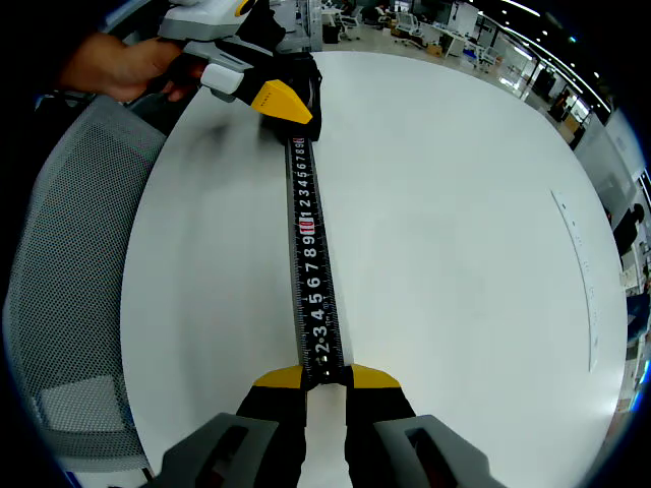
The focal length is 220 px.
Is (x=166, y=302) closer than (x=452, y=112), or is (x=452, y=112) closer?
(x=166, y=302)

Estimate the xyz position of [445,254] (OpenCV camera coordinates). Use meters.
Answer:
(0.090, -0.003, 0.148)

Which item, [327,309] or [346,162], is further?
[346,162]

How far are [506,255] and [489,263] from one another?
0.026m

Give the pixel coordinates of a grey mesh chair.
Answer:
[72, 263]

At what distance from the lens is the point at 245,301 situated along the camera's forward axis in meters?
0.140

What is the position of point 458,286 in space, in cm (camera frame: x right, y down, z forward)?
(9.8, 2.1, 14.0)

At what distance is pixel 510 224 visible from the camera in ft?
0.513

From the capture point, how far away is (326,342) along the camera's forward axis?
0.358 feet

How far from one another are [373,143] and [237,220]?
14.3 centimetres

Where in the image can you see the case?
(313, 110)

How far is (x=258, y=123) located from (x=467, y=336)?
0.286 metres

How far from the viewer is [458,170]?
17.5 cm

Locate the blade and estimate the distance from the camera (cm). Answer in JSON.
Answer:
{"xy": [310, 263], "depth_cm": 12.6}

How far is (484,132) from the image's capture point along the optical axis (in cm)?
20.2

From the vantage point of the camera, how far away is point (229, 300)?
14.0 centimetres

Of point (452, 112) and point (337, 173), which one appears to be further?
point (452, 112)

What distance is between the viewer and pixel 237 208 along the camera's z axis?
163 mm

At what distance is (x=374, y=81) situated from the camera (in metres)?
0.229

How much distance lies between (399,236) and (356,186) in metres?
0.053
